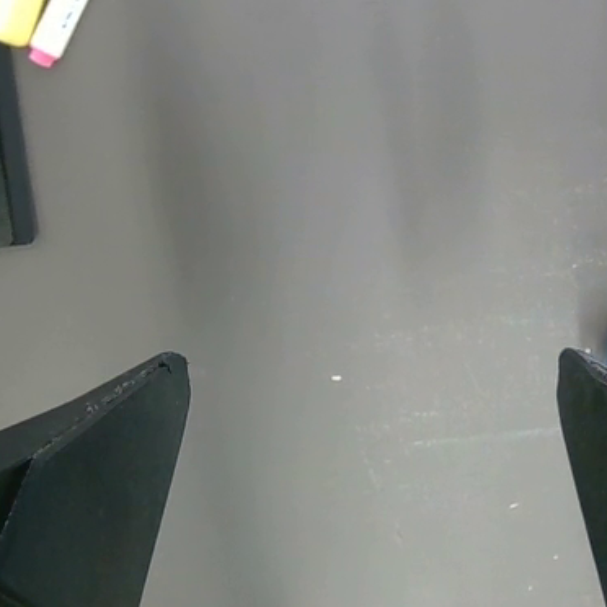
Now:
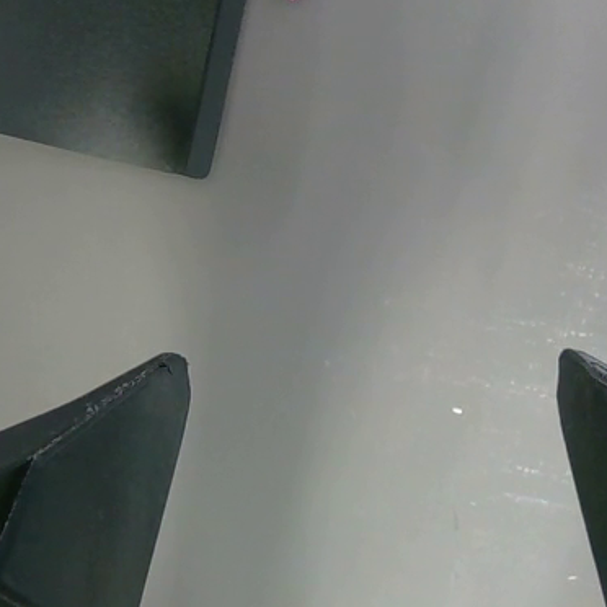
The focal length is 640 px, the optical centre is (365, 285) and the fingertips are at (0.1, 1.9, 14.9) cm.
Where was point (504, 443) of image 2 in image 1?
[392, 394]
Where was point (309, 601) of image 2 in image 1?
[271, 596]
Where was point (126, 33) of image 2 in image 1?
out of view
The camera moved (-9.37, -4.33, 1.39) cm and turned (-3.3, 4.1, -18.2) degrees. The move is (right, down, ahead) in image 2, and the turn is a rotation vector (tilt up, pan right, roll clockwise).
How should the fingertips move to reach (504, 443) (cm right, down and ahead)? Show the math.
In image 1: (392, 394)
Lens distortion: small
With the camera's turn undone = (392, 394) rotated by (3.3, -4.1, 18.2) degrees = (318, 353)
Disparity in x = 318 - 504 = -186 px
Pixels from centre = 318 - 365 = -47 px
Depth = (focal length × move right - pixels from centre × move ahead) / disparity = (640 × (-9.37) - (-47) × 1.39) / (-186) = (-5996.8 - (-65.33)) / (-186) = -5931.47 / (-186) = 31.9 cm
Right of the camera = (x - centre x) × depth / focal length = (504 - 365) × 31.9 / 640 = 6.9 cm
Down from the camera = (y - centre y) × depth / focal length = (443 - 285) × 31.9 / 640 = 7.9 cm
Offset = (right, down, depth) - fingertips = (6.9, 7.9, 31.9) - (0.1, 1.9, 14.9) = (6.8, 6.0, 17.0) cm
Would the fingertips close on that exact spot? no
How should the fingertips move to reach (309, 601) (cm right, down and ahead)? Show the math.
In image 1: (271, 596)
Lens distortion: small
With the camera's turn undone = (271, 596) rotated by (3.3, -4.1, 18.2) degrees = (141, 506)
Disparity in x = 141 - 309 = -168 px
Pixels from centre = 141 - 365 = -224 px
Depth = (focal length × move right - pixels from centre × move ahead) / disparity = (640 × (-9.37) - (-224) × 1.39) / (-168) = (-5996.8 - (-311.36)) / (-168) = -5685.44 / (-168) = 33.8 cm
Right of the camera ≈ -3.0 cm
Down from the camera ≈ 16.9 cm
Offset = (right, down, depth) - fingertips = (-3.0, 16.9, 33.8) - (0.1, 1.9, 14.9) = (-3.1, 15.0, 18.9) cm
Would the fingertips close on that exact spot? no
